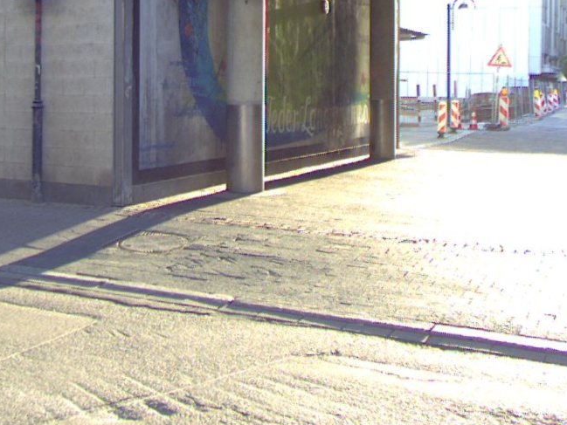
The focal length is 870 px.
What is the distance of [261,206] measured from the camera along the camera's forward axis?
983 cm

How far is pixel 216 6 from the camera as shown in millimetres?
11628

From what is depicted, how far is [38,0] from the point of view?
9.73 m

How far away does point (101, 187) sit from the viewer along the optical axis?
985 centimetres

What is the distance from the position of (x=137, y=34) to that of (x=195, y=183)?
2288 mm

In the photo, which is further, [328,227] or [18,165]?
[18,165]

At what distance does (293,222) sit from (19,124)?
12.1ft

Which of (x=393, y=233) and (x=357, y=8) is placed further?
(x=357, y=8)

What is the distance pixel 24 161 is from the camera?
10.2m

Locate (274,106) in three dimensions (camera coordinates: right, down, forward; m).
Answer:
(-0.15, -1.60, 13.78)

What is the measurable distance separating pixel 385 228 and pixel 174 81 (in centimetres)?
346

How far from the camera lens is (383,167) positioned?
15.1m

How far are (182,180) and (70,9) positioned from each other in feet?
8.42

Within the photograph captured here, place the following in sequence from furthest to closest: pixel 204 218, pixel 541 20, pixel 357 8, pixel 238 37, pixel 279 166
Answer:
pixel 541 20
pixel 357 8
pixel 279 166
pixel 238 37
pixel 204 218

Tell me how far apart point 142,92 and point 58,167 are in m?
1.33

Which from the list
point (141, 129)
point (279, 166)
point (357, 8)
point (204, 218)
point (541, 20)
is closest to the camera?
point (204, 218)

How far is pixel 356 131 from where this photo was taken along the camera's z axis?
58.2 ft

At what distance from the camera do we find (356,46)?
17553 millimetres

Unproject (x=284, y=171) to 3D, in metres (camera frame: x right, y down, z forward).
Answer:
(-0.01, -0.63, 14.06)

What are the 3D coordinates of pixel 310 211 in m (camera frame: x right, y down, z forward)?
(0.26, -0.01, 9.57)

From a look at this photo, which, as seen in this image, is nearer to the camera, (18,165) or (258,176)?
(18,165)

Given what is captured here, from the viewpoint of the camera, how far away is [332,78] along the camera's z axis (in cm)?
1627

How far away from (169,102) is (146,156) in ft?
2.76
